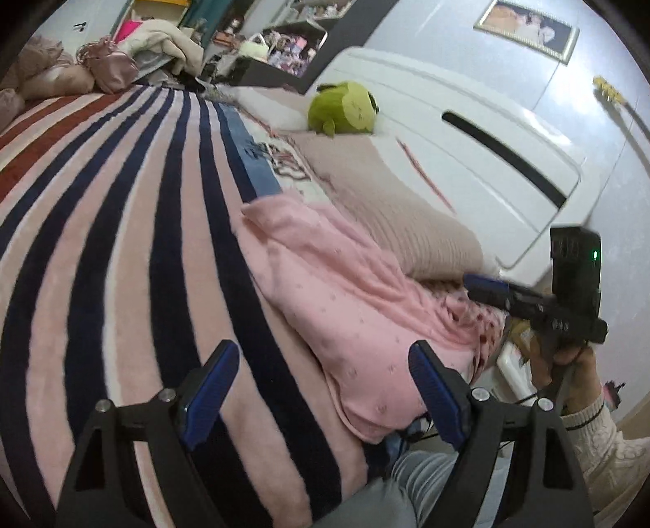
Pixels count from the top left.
The 3D distance between the point at x=533, y=212 and the point at x=199, y=470 comes to 89 cm.
Judging by eye, the point at x=210, y=210 is 30 cm from the camera.
Checking the point at x=117, y=210 against the point at x=316, y=133, the one with less depth is the point at x=117, y=210.
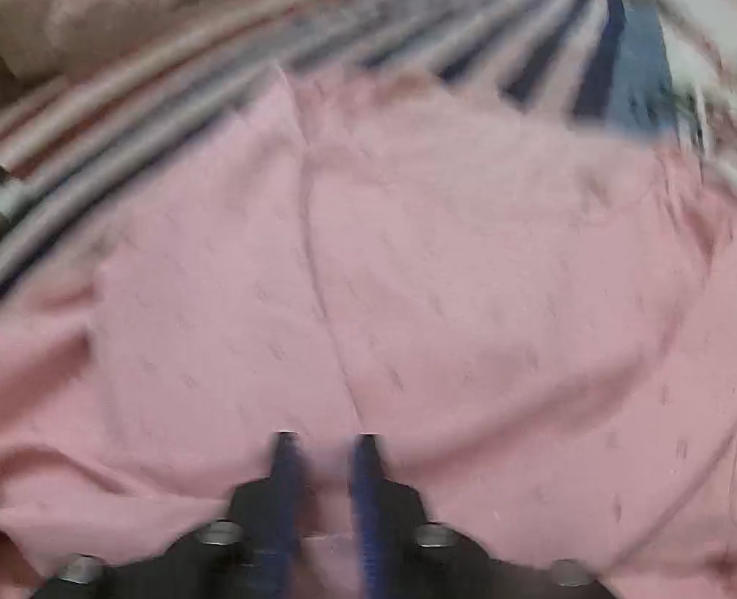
The 3D distance between the point at x=439, y=226 and the point at x=330, y=66 comes to 27 cm.
Judging by eye, the point at x=153, y=473 is 14 cm from the camera.
Checking the point at x=439, y=226 against the point at x=152, y=420, the one with less depth is the point at x=152, y=420.
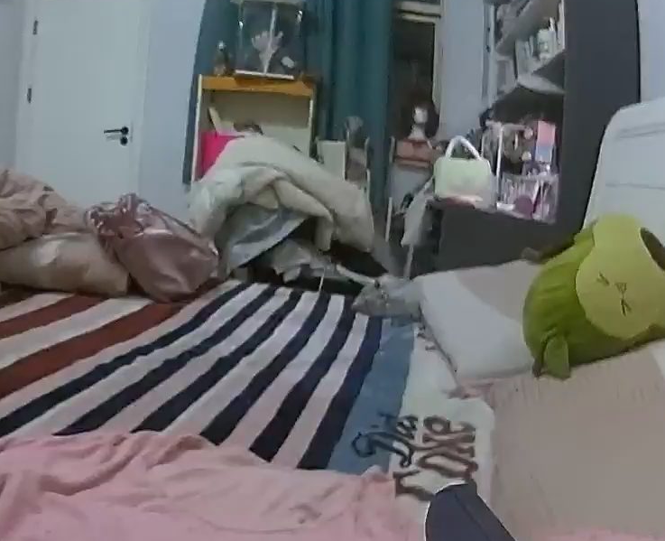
The 3D distance between the point at x=336, y=315 and the point at x=658, y=400 comes to 81 cm.
Judging by eye, the point at x=6, y=445 is 50 cm from the camera.
Checking the point at x=658, y=400 against the point at x=60, y=184, the one with less depth is the point at x=658, y=400.
